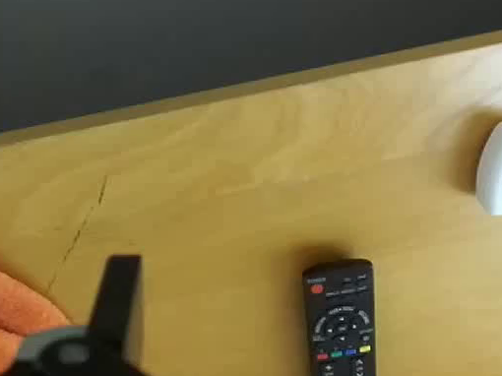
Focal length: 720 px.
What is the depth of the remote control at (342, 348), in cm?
53.7
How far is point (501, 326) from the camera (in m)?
0.567
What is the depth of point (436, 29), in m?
0.685
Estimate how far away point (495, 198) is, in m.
0.472
